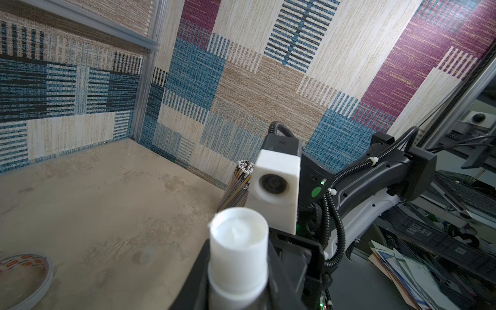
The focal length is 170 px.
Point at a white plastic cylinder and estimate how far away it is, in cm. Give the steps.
Pixel: (238, 271)
Edges: (209, 258), (267, 258)
Apparent size = 267 - 209 = 58 px
True size ≈ 2.2 cm
Distance from the camera = focal length * true size / apparent size = 170 * 2.2 / 58 = 6.4 cm
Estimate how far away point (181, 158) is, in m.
0.803
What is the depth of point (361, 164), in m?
0.314
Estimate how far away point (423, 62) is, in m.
0.519
